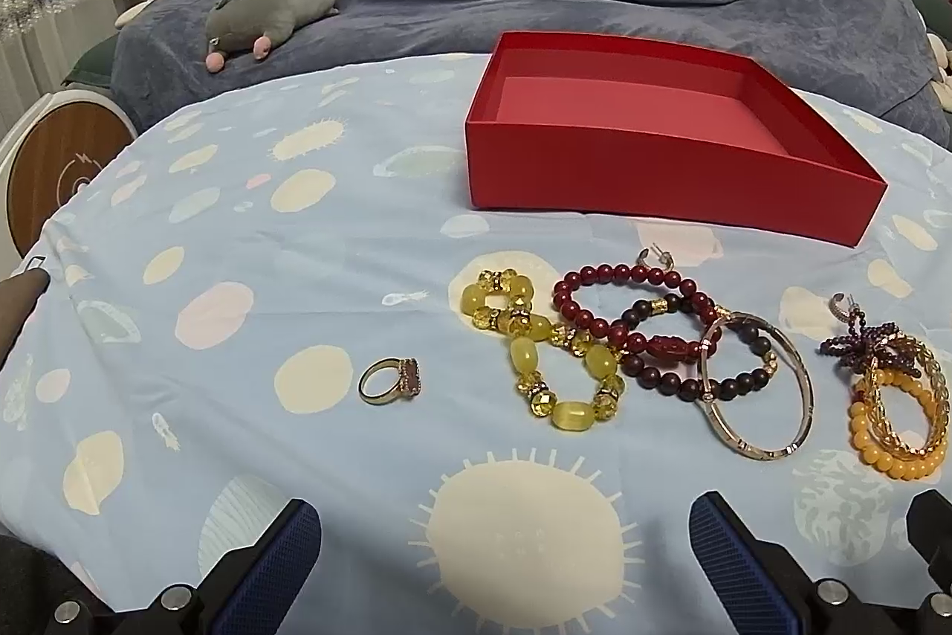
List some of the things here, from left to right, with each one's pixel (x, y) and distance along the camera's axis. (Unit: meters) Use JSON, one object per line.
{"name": "gold ring", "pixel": [407, 385], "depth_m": 0.164}
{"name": "yellow bead bracelet", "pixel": [501, 302], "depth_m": 0.191}
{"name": "red box", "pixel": [555, 120], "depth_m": 0.302}
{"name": "red bead bracelet", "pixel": [619, 334], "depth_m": 0.167}
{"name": "dark brown bead bracelet", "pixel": [649, 377], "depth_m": 0.163}
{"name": "gold bangle", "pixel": [707, 401], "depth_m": 0.152}

